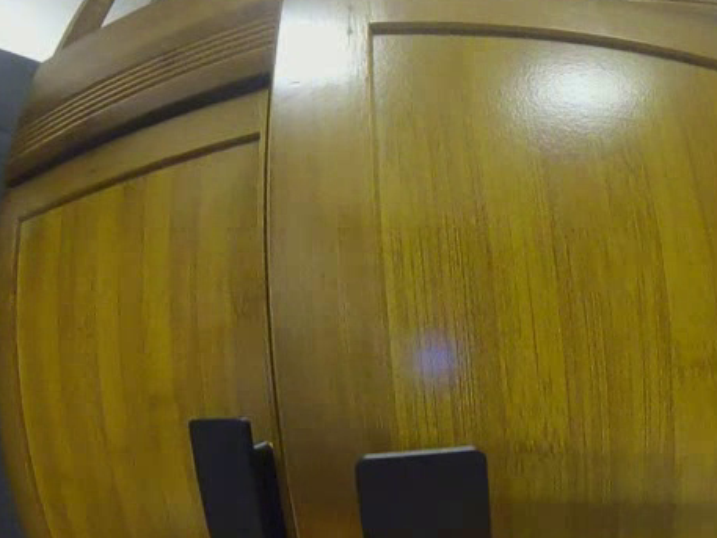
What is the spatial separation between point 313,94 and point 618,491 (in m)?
0.20

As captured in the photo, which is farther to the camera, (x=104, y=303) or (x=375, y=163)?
(x=104, y=303)

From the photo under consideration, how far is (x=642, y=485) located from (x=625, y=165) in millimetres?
137

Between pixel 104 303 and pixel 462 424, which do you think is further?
pixel 104 303

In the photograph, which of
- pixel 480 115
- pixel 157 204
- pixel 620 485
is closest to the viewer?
pixel 620 485

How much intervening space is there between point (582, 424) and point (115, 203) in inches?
11.10

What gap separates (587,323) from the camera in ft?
0.53

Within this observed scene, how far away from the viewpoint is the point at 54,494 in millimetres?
265

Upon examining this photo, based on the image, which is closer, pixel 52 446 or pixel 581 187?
pixel 581 187

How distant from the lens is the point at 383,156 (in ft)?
0.58

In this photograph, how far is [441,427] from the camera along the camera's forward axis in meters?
0.15

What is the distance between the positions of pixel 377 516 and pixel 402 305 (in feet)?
0.27

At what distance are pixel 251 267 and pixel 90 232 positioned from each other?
12.8 centimetres

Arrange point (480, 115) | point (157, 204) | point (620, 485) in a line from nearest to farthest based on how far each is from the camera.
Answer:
point (620, 485) < point (480, 115) < point (157, 204)

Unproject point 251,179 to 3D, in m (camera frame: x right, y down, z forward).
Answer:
(-0.055, -0.053, 0.251)

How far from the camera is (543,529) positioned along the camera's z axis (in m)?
0.15

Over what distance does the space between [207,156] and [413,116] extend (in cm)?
13.1

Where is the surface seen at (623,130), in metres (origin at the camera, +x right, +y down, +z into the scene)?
(0.098, -0.066, 0.170)

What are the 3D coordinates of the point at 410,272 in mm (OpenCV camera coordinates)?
(17, 1, 168)

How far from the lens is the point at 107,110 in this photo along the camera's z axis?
0.992 ft

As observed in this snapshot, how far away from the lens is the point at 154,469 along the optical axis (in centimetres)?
24.0

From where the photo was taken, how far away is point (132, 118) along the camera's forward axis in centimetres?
29.1

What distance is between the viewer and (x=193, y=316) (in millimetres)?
245
